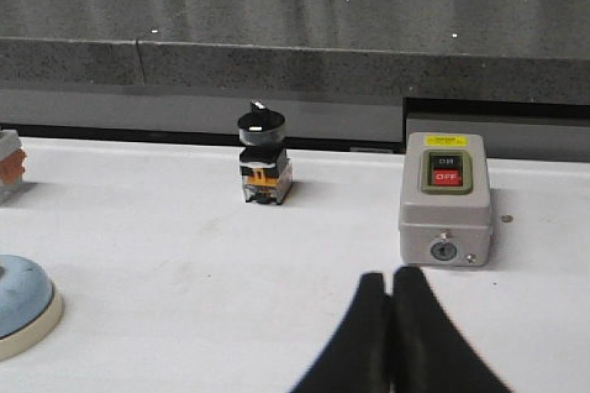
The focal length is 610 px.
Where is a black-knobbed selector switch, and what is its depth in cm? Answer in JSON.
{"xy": [263, 172], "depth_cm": 45.1}
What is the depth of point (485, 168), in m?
0.42
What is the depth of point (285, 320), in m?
0.36
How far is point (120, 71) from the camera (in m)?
0.52
